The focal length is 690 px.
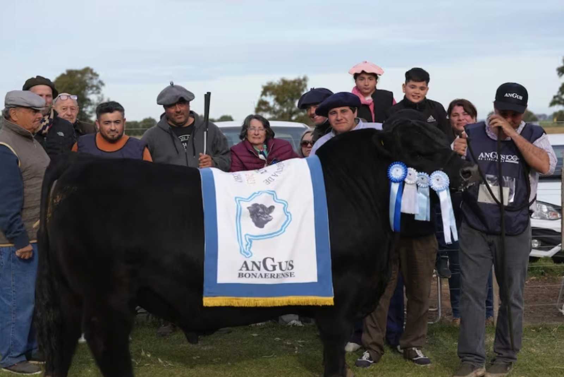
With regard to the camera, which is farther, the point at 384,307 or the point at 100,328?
the point at 384,307

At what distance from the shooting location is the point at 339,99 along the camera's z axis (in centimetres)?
564

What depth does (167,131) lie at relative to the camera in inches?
261

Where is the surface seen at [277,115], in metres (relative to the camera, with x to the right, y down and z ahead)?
(-0.17, -3.10, 29.62)

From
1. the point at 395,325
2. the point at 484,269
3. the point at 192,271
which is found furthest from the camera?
the point at 395,325

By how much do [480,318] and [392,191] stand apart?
1.49 meters

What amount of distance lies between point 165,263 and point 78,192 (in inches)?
27.3

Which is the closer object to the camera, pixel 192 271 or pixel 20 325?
pixel 192 271

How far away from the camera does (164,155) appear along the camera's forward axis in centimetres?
656

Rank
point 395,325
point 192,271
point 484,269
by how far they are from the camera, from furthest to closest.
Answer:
1. point 395,325
2. point 484,269
3. point 192,271

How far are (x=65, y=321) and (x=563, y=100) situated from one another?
52.8 m

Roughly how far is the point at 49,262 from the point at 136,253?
709 millimetres

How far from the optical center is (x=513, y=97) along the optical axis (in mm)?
5098

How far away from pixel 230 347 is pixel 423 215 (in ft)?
8.68

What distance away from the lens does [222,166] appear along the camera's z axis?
21.7ft

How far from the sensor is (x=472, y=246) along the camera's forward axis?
211 inches

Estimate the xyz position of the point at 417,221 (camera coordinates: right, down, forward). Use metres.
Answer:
(1.09, 0.27, 5.59)

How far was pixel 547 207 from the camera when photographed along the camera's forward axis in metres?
9.20

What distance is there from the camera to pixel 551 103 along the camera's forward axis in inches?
2071

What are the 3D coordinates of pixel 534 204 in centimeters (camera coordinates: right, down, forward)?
(211, 13, 579)

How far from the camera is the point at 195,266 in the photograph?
13.8 ft

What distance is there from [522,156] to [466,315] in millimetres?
1297

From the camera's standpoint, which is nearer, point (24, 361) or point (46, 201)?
point (46, 201)
